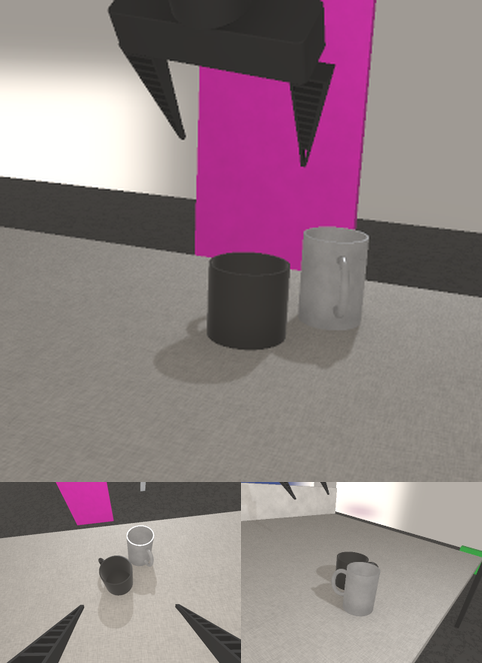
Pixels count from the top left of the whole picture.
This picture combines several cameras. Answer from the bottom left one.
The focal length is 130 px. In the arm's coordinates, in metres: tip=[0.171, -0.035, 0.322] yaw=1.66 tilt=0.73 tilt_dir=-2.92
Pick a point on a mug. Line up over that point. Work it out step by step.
Mug: at (116, 574)
Going straight down, the gripper lands at: (133, 626)
Offset right in the picture ≈ -0.046 m
Offset up in the picture ≈ 0.161 m
Picture right, in the arm's axes = (cos(yaw), sin(yaw)) = (cos(1.66), sin(1.66)) = (-0.089, 0.996)
Picture up, in the arm's axes = (-sin(yaw), cos(yaw)) = (-0.996, -0.089)
Move = offset right · picture right + offset up · picture up = -0.046 · (-0.089, 0.996) + 0.161 · (-0.996, -0.089) = (-0.156, -0.060) m
Goal = tip + move = (0.171, -0.035) + (-0.156, -0.060) = (0.015, -0.095) m
Distance to move = √((-0.156)² + (-0.060)²) = 0.167 m
Lined up before the move (within 0.02 m)? 0.167 ≥ 0.02, so no
